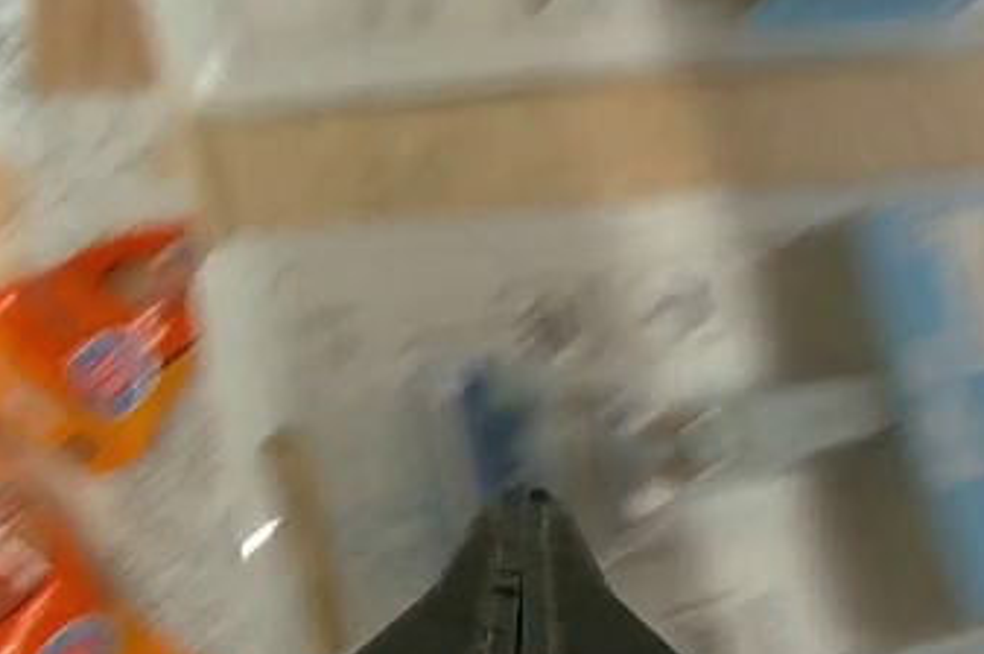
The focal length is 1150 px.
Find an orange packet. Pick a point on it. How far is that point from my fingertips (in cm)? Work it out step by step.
Where the fingertips would meet: at (524, 525), depth ≈ 14.9 cm
Orange packet: at (77, 351), depth ≈ 35.3 cm
Forward = object depth − fingertip depth = 35.3 − 14.9 = 20.4 cm
Right of the fingertips ≈ -14.0 cm
Down from the fingertips ≈ -2.7 cm
Straight-line distance = √(forward² + right² + down²) = √(20.4² + (-14.0)² + (-2.7)²) = 24.9 cm
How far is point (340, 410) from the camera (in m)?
0.186
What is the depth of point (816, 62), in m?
0.249
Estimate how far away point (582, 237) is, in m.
0.213
